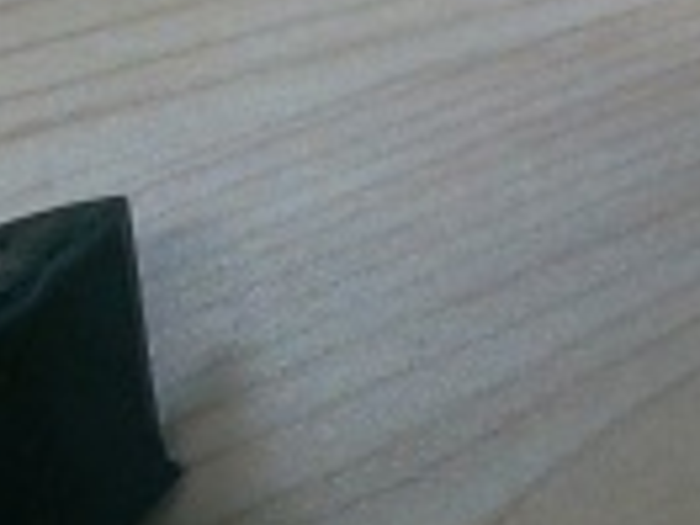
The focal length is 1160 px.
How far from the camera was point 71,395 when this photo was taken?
81mm

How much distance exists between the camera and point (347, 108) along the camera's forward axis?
11.2 centimetres

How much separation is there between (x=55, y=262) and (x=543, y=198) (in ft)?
0.145

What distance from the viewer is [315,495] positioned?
9.9 cm

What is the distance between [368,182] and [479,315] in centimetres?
1.7

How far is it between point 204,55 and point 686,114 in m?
0.047

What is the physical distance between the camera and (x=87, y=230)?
84 mm

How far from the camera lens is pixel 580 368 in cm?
9.8

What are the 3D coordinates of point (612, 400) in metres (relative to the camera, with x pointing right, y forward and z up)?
(0.022, 0.097, -0.012)

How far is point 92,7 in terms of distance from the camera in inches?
4.81

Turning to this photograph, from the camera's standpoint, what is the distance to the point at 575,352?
0.324 feet

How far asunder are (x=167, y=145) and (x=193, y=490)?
0.033m

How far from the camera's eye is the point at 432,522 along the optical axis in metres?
0.096

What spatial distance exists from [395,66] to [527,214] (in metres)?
0.021

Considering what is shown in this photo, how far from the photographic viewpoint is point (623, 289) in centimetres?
10.0

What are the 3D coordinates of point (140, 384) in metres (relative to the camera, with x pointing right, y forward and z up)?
(-0.014, 0.088, -0.009)

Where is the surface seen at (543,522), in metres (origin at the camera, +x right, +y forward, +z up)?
(0.016, 0.094, -0.021)

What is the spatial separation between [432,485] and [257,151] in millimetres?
36
